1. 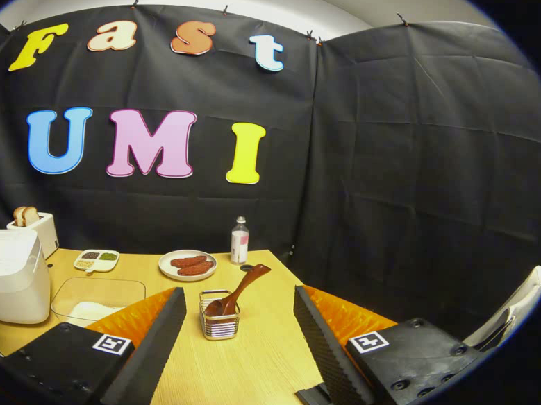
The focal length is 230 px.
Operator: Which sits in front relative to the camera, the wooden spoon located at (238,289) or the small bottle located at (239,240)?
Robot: wooden spoon
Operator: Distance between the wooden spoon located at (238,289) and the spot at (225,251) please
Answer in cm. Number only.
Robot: 62.9
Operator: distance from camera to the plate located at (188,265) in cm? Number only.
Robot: 70.2
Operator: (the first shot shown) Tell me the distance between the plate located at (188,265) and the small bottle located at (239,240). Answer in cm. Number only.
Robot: 20.8
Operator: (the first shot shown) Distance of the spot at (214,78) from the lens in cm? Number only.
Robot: 83.4
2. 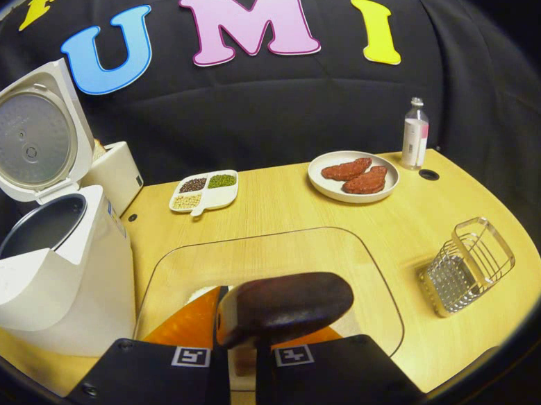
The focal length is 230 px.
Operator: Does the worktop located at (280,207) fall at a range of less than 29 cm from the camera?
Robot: No
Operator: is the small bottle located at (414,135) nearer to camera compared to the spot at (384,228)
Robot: No
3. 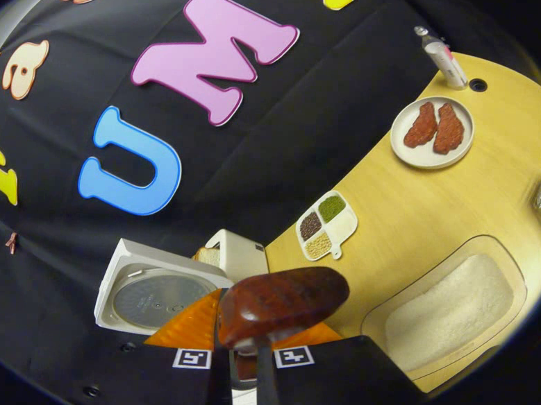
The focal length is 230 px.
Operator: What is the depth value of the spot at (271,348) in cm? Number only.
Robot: 7.3
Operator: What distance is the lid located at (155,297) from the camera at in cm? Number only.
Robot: 29.6
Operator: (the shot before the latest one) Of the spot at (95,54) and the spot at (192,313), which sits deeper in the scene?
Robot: spot at (95,54)
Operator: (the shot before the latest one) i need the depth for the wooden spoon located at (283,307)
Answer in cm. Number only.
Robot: 6.3
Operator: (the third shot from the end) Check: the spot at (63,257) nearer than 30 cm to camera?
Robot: No
